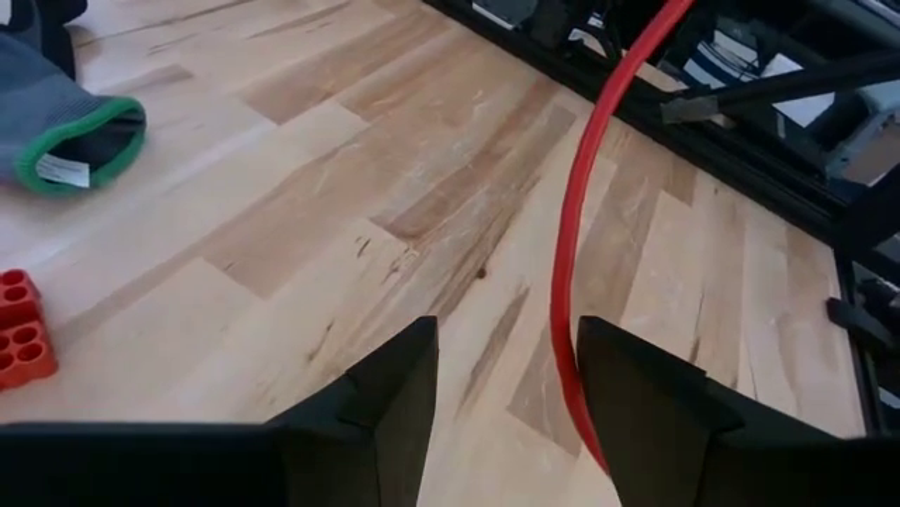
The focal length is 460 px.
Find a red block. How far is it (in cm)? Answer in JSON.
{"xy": [26, 351], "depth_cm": 17.2}
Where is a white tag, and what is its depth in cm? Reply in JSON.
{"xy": [58, 169], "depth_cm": 21.9}
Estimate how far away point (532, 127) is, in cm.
41.3
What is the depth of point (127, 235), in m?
0.226
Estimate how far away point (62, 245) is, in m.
0.213
